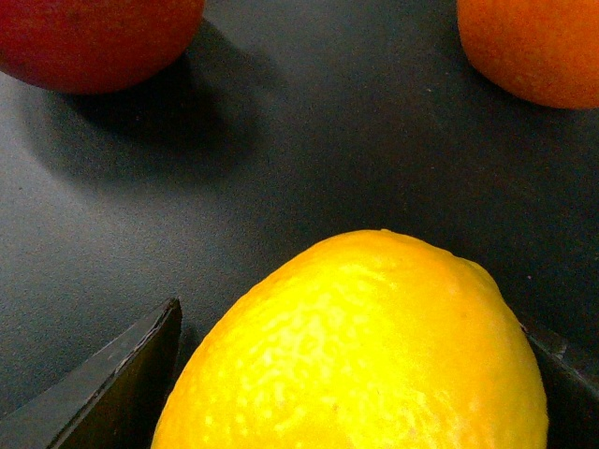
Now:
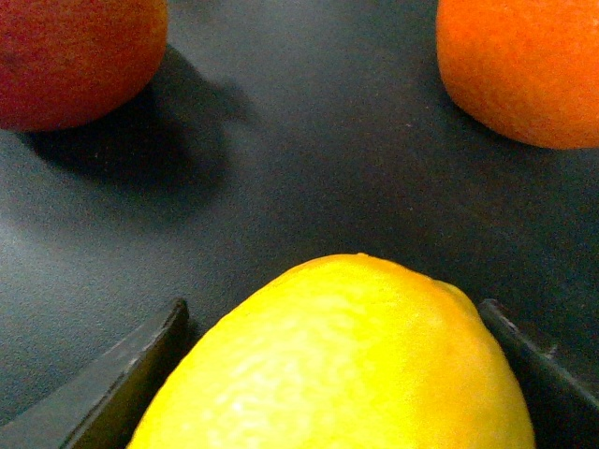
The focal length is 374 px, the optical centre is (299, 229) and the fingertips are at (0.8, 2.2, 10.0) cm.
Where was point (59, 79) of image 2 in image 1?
[114, 39]
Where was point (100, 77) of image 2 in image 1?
[149, 37]
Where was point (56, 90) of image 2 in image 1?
[111, 50]
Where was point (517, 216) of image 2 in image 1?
[535, 175]
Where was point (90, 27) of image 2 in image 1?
out of view
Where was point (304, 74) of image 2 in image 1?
[329, 41]
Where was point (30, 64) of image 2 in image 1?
[92, 22]
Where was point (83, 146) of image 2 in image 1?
[127, 110]
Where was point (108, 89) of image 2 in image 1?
[154, 50]
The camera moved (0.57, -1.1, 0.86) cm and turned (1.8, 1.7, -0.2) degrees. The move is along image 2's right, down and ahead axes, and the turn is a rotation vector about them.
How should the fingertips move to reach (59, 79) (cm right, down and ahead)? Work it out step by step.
In image 1: (114, 39)
Lens distortion: small
Corrected for the turn = (114, 39) rotated by (-1.8, -1.7, 0.2) degrees = (104, 50)
Parallax in x = 104 − 59 = 45 px
Pixels from centre = 104 − 299 = -195 px
Depth = (focal length × move right − pixels from centre × move ahead) / parallax = (374 × 0.57 − (-195) × 0.86) / 45 = (213.18 − (-167.7)) / 45 = 380.88 / 45 = 8.5 cm
Right of the camera = (x − centre x) × depth / focal length = (59 − 299) × 8.5 / 374 = -5.5 cm
Down from the camera = (y − centre y) × depth / focal length = (79 − 229) × 8.5 / 374 = -3.4 cm
Offset = (right, down, depth) − fingertips = (-5.5, -3.4, 8.5) − (0.8, 2.2, 10.0) = (-6.3, -5.6, -1.5) cm
Would closing now pinch that exact spot? no
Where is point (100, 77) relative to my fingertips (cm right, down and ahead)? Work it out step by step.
In image 1: (149, 37)
Lens distortion: small
Corrected for the turn = (149, 37) rotated by (-1.8, -1.7, 0.2) degrees = (139, 49)
Parallax in x = 139 − 100 = 39 px
Pixels from centre = 139 − 299 = -160 px
Depth = (focal length × move right − pixels from centre × move ahead) / parallax = (374 × 0.57 − (-160) × 0.86) / 39 = (213.18 − (-137.6)) / 39 = 350.78 / 39 = 9.0 cm
Right of the camera = (x − centre x) × depth / focal length = (100 − 299) × 9.0 / 374 = -4.8 cm
Down from the camera = (y − centre y) × depth / focal length = (77 − 229) × 9.0 / 374 = -3.7 cm
Offset = (right, down, depth) − fingertips = (-4.8, -3.7, 9.0) − (0.8, 2.2, 10.0) = (-5.6, -5.9, -1.0) cm
Would closing now pinch that exact spot? no
